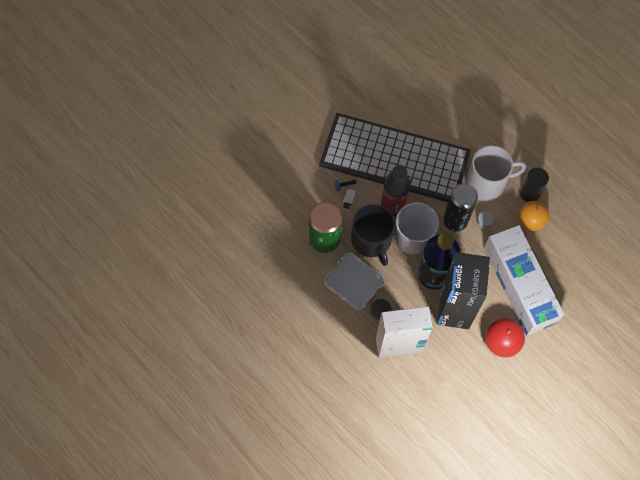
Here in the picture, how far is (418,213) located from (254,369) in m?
0.455

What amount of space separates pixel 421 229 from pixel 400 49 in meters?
0.440

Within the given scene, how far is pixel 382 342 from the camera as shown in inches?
73.91

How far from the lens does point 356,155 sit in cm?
212.2

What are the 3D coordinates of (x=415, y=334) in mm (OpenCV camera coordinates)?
(177, 175, 1849)

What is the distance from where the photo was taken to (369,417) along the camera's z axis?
6.359ft

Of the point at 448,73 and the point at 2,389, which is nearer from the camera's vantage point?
the point at 2,389

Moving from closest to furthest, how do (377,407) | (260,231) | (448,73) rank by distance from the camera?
(377,407)
(260,231)
(448,73)

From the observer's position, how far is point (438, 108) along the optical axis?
218.4 centimetres

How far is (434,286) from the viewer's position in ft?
6.608

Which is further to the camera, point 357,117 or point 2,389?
point 357,117

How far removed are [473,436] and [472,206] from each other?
447mm

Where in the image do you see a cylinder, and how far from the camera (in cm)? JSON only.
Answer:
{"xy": [534, 184], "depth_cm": 203.2}

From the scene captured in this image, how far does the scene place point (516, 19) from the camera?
2267mm

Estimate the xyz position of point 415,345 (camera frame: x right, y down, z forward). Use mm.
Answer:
(184, 204, 1926)

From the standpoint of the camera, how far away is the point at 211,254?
205.7cm

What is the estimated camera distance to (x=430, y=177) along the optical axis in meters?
2.108

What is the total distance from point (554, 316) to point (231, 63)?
35.18 inches
